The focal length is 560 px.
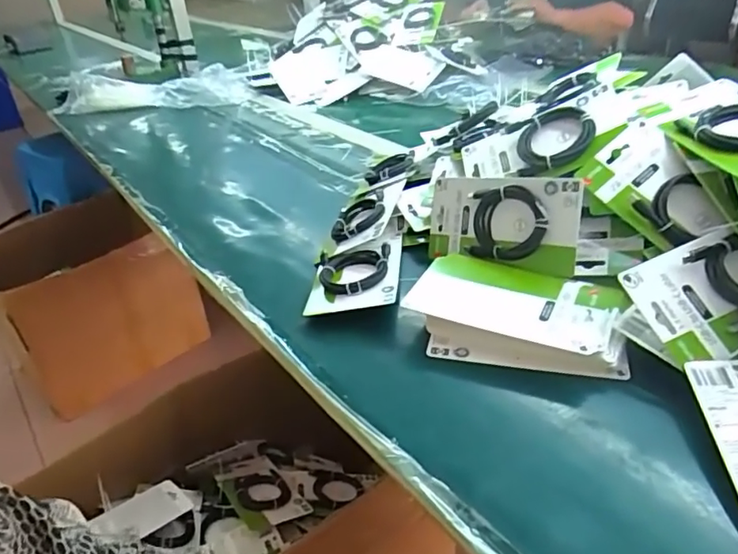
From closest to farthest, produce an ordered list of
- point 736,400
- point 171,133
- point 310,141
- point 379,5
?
point 736,400, point 310,141, point 171,133, point 379,5

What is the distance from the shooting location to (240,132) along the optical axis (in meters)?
1.15

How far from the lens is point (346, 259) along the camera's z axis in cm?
67.4

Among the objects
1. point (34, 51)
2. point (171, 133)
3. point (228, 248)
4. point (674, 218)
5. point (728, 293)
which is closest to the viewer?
point (728, 293)

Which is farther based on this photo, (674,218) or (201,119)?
(201,119)

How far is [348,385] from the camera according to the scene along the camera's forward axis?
526mm

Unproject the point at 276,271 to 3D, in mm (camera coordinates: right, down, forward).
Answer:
(-118, -7, 703)

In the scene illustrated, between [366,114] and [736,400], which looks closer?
[736,400]

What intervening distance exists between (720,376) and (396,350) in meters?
0.28

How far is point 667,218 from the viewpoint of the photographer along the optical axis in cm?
53.0

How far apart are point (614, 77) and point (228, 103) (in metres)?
0.85

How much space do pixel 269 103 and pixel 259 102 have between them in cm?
3.0

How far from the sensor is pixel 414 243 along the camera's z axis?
713mm

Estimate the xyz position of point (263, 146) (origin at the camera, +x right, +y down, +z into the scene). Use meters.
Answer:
(-0.206, -0.256, 1.085)

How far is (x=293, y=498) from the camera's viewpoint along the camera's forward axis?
839 mm

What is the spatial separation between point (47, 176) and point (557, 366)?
1.68 metres

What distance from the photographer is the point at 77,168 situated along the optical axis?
1.62 meters

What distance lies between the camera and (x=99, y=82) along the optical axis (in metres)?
1.30

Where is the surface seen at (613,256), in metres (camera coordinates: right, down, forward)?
(0.249, -0.020, 0.574)

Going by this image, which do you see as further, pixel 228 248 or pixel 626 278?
pixel 228 248

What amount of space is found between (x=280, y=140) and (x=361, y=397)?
0.72 m

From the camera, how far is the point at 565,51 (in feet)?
5.03

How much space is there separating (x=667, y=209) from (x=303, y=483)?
66.0 centimetres
